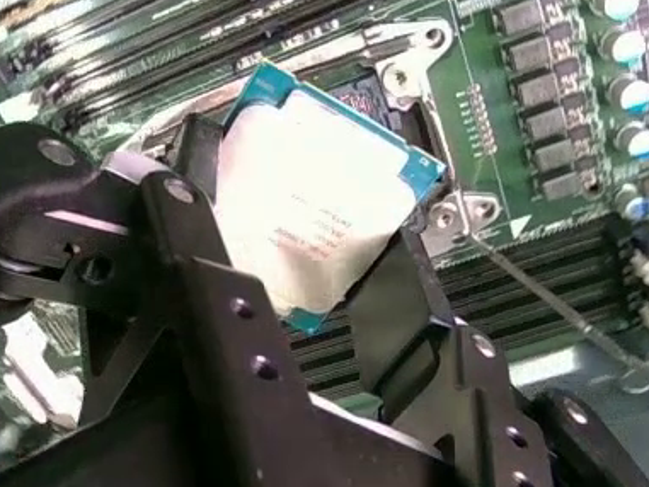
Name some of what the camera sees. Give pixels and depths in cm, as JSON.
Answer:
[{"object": "cpu", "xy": [321, 191], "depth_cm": 14.3}, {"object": "socket", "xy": [419, 60], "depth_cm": 18.8}]

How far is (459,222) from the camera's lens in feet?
0.692

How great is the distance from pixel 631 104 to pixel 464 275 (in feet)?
0.226

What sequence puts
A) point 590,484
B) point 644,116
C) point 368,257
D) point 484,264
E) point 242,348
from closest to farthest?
point 242,348, point 590,484, point 368,257, point 644,116, point 484,264

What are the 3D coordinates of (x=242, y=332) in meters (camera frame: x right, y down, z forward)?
(-0.010, 0.011, 0.081)

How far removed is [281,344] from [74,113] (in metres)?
0.133

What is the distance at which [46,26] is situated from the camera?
0.573 ft

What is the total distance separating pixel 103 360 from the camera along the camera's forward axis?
4.02 inches

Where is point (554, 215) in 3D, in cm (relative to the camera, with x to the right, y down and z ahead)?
(7.0, -0.9, 21.7)

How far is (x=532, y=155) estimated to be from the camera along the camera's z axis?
0.666 ft

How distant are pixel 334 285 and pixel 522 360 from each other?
4.48 inches

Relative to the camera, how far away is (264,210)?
0.473 ft

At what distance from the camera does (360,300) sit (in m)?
0.156

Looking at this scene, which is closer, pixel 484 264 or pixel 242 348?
pixel 242 348

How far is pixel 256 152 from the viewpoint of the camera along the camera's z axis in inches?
5.42

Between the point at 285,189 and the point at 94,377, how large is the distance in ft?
0.193

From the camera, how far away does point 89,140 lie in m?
0.195
